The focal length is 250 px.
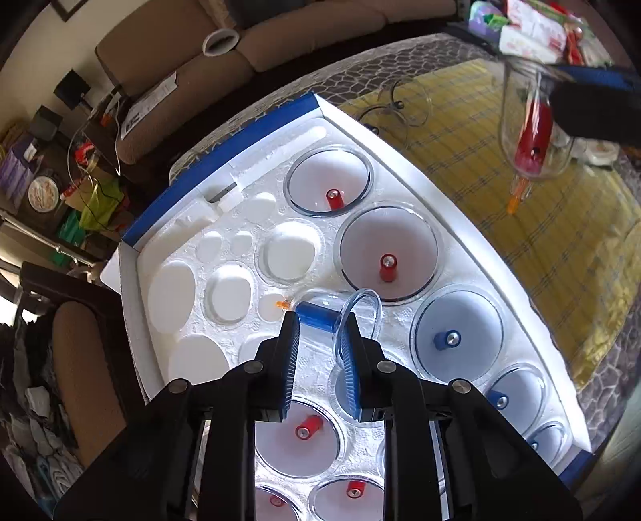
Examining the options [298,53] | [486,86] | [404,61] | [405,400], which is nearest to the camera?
[405,400]

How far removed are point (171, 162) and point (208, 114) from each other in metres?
0.27

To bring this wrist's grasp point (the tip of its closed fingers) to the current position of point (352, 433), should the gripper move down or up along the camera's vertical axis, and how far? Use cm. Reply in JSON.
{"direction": "down", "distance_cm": 7.2}

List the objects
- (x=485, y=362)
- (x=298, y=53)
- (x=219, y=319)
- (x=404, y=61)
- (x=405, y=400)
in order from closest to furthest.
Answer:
1. (x=405, y=400)
2. (x=485, y=362)
3. (x=219, y=319)
4. (x=404, y=61)
5. (x=298, y=53)

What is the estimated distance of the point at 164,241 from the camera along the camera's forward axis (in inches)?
8.89

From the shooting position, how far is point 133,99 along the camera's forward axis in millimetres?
833

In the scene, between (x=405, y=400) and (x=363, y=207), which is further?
(x=363, y=207)

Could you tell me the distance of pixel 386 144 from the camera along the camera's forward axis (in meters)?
0.17

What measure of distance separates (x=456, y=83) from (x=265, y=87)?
73.4cm

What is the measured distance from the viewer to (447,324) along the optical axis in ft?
0.46

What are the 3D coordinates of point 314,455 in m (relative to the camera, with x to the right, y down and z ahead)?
(-0.003, 0.130, 0.125)

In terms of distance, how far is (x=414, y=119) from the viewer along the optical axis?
302 millimetres

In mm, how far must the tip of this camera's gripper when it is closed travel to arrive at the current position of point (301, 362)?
38

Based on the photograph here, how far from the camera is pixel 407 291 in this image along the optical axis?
0.15 m

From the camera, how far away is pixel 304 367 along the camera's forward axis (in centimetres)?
14.7

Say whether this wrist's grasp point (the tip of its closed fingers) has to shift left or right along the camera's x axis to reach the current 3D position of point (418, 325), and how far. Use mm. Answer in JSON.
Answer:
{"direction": "right", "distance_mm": 60}

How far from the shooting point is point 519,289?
0.11m

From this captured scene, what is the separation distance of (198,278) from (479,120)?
42.6 centimetres

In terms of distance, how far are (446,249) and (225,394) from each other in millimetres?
149

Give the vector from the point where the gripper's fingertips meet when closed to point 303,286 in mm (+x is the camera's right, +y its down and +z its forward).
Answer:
(-10, -15, 37)

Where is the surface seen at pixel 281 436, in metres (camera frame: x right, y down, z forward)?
(-0.026, 0.123, 0.138)

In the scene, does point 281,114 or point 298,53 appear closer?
point 281,114

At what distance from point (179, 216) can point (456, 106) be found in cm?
42.2

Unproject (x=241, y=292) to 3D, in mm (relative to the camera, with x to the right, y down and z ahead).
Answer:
(-59, 26, 181)

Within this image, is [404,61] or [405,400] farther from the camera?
[404,61]

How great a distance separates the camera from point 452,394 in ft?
0.20

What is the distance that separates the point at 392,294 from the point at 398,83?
0.39m
